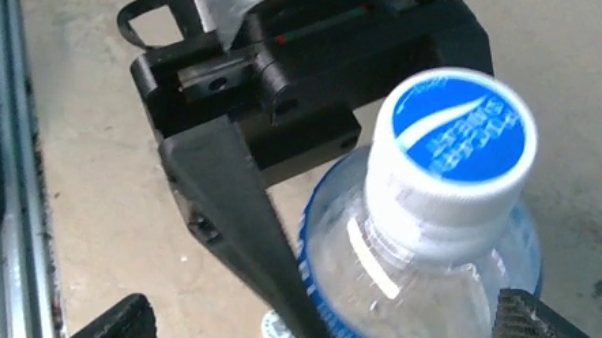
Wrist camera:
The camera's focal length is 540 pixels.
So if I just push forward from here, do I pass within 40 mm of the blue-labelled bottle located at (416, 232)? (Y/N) Y
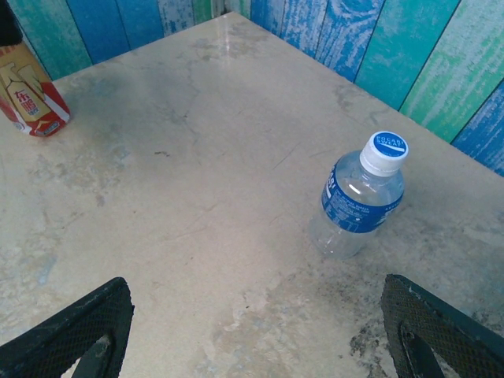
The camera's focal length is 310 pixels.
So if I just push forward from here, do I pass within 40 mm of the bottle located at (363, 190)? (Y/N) N
